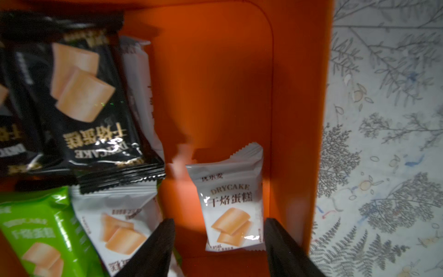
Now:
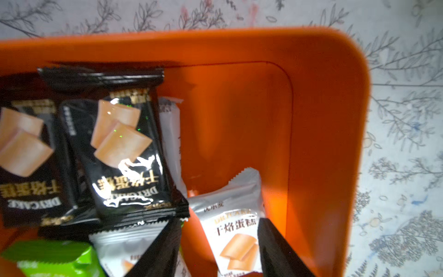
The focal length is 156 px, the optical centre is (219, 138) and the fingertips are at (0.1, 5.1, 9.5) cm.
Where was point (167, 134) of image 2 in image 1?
[133, 80]
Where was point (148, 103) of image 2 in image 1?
[106, 46]
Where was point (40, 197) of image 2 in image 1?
[3, 144]
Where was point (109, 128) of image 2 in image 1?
[68, 77]
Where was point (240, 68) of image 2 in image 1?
[212, 9]
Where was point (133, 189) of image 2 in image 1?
[102, 145]
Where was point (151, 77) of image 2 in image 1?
[108, 20]
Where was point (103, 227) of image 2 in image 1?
[77, 181]
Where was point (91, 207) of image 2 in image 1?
[59, 157]
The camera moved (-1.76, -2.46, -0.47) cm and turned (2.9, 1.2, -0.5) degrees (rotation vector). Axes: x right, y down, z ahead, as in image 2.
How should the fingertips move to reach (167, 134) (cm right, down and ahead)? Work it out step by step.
Same point in image 1: (133, 80)
Lens distortion: small
Corrected for the turn = (133, 80) rotated by (-2.9, -1.2, 0.5) degrees = (131, 87)
Parallax in y = 87 - 134 = -47 px
Pixels from centre = 87 - 138 = -51 px
Depth = (focal length * move down - pixels from centre * move ahead) / parallax = (156 * (-2.46) - (-51) * (-0.47)) / (-47) = (-383.76 - 23.97) / (-47) = -407.73 / (-47) = 8.7 cm
Right of the camera = (x - centre x) * depth / focal length = (167 - 219) * 8.7 / 156 = -2.9 cm
Down from the camera = (y - centre y) * depth / focal length = (134 - 138) * 8.7 / 156 = -0.2 cm
From the fingertips = (right, down, depth) - fingertips = (-2.9, -0.2, 8.7) - (0.1, 5.1, 9.5) = (-3.0, -5.3, -0.8) cm
Is that point where the fingertips would close? no
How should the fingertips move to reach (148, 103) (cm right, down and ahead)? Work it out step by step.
Same point in image 1: (106, 46)
Lens distortion: small
Corrected for the turn = (106, 46) rotated by (-2.9, -1.2, 0.5) degrees = (105, 54)
Parallax in y = 54 - 103 = -49 px
Pixels from centre = 54 - 138 = -84 px
Depth = (focal length * move down - pixels from centre * move ahead) / parallax = (156 * (-2.46) - (-84) * (-0.47)) / (-49) = (-383.76 - 39.48) / (-49) = -423.24 / (-49) = 8.6 cm
Right of the camera = (x - centre x) * depth / focal length = (148 - 219) * 8.6 / 156 = -3.9 cm
Down from the camera = (y - centre y) * depth / focal length = (103 - 138) * 8.6 / 156 = -1.9 cm
From the fingertips = (right, down, depth) - fingertips = (-3.9, -1.9, 8.6) - (0.1, 5.1, 9.5) = (-4.0, -7.0, -0.9) cm
Is that point where the fingertips would close? no
